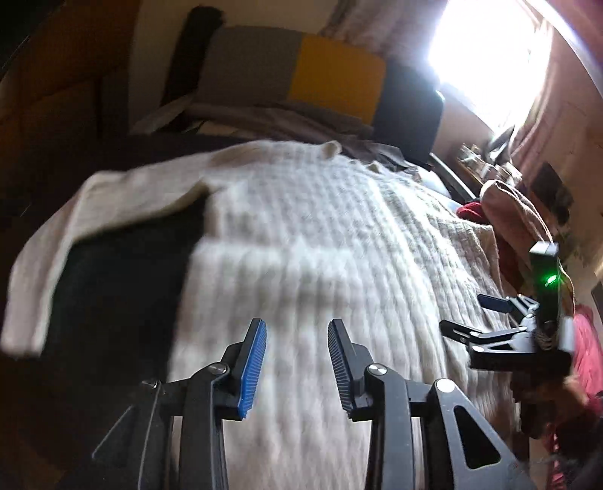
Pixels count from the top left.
How far into the scene is the spot at pixel (x=235, y=131), counting from the camera (inches)?
Answer:
26.9 inches
Who's closer to the camera, the cushion at (x=294, y=75) or the spot at pixel (x=394, y=124)?
Answer:
the cushion at (x=294, y=75)
Checking: how far is the cream knitted sweater at (x=320, y=245) from my camera right now (inches)?
Answer:
10.3 inches
Would the spot at pixel (x=318, y=188) be more than 9 inches from the camera in this shot? (Y/N)
Answer:
Y
Depth to the spot at pixel (x=456, y=303), please. I need it in inches.
Answer:
9.8 inches
